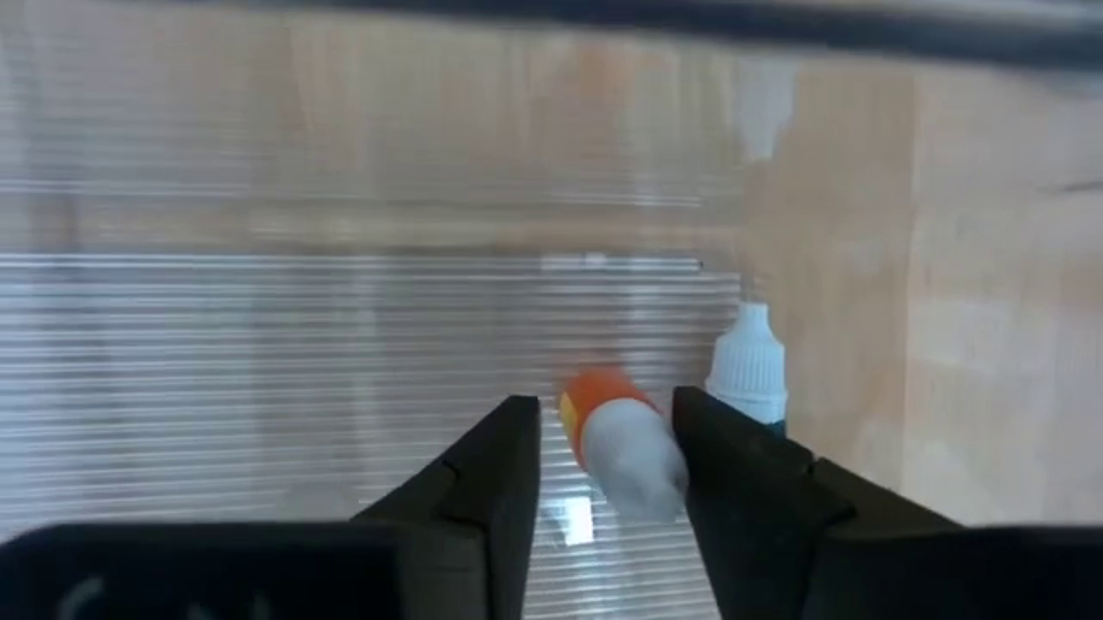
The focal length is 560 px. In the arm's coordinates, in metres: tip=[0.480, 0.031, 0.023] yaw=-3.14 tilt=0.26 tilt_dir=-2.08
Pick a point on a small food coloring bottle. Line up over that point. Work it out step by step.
Small food coloring bottle: pixel (616, 452)
Where the gripper would land: (607, 408)
Offset right in the picture: about -0.002 m
Offset up in the picture: about -0.003 m
Picture right, in the arm's axes = (cos(yaw), sin(yaw)) = (cos(-3.14), sin(-3.14)) = (-1.000, -0.002)
Picture up, in the arm's axes = (-sin(yaw), cos(yaw)) = (0.002, -1.000)
Move = offset right * picture right + offset up * picture up = -0.002 * (-1.000, -0.002) + (-0.003) * (0.002, -1.000) = (0.002, 0.003) m
Target = tip + move = (0.480, 0.031) + (0.002, 0.003) = (0.482, 0.034) m
Length of the move = sqrt(0.002^2 + 0.003^2) = 0.004 m
Lined up before the move (within 0.02 m)? 0.004 < 0.02, so yes
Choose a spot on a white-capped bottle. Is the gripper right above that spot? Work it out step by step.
White-capped bottle: pixel (750, 365)
Where the gripper would land: (607, 408)
Offset right in the picture: about 0.035 m
Offset up in the picture: about 0.006 m
Picture right, in the arm's axes = (cos(yaw), sin(yaw)) = (cos(-3.14), sin(-3.14)) = (-1.000, -0.002)
Picture up, in the arm's axes = (-sin(yaw), cos(yaw)) = (0.002, -1.000)
Move = offset right * picture right + offset up * picture up = 0.035 * (-1.000, -0.002) + 0.006 * (0.002, -1.000) = (-0.035, -0.006) m
Target = tip + move = (0.480, 0.031) + (-0.035, -0.006) = (0.445, 0.025) m
Length of the move = sqrt((-0.035)^2 + (-0.006)^2) = 0.036 m
Lined up (within 0.02 m)? 0.036 >= 0.02, so no
